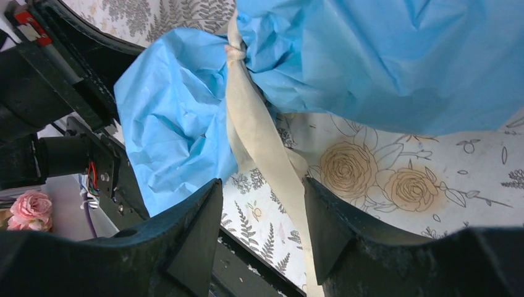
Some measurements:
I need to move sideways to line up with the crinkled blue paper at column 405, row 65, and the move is 2 inches right.
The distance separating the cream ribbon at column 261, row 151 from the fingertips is 1 inch.
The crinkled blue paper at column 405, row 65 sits 4 inches from the camera.
